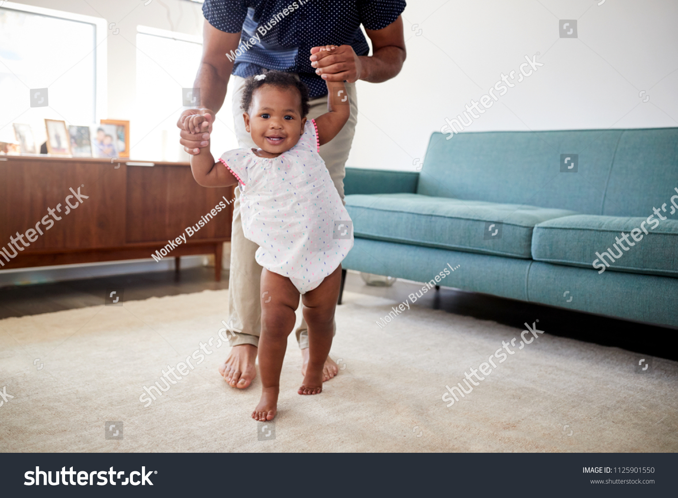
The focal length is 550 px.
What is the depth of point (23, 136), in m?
2.504
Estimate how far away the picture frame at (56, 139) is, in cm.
259.0
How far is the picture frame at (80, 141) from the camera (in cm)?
268.0
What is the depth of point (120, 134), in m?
2.859
